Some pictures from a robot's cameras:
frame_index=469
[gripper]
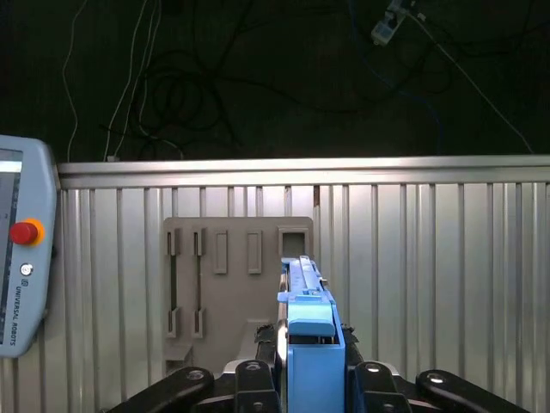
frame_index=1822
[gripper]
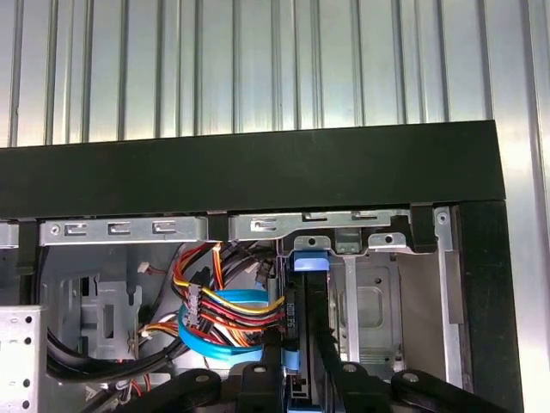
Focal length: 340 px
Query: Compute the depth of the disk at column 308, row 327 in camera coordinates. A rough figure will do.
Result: 15 cm
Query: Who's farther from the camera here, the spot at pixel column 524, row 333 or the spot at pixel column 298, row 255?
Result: the spot at pixel column 524, row 333
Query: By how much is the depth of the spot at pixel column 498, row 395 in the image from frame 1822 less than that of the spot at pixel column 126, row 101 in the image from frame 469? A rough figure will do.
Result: 121 cm
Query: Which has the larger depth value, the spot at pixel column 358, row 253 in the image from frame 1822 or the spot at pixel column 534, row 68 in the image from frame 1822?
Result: the spot at pixel column 534, row 68 in the image from frame 1822
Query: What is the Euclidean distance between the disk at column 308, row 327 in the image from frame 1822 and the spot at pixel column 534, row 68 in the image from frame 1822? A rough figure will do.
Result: 34 cm
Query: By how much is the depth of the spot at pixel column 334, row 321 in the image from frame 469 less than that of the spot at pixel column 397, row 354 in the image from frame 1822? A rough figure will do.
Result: 16 cm
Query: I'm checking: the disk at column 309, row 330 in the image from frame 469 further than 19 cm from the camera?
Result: no
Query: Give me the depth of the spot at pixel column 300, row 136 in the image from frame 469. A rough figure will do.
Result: 129 cm
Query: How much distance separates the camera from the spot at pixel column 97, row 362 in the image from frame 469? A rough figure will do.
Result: 49 cm
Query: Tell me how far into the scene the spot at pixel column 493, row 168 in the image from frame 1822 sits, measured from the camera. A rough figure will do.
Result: 14 cm
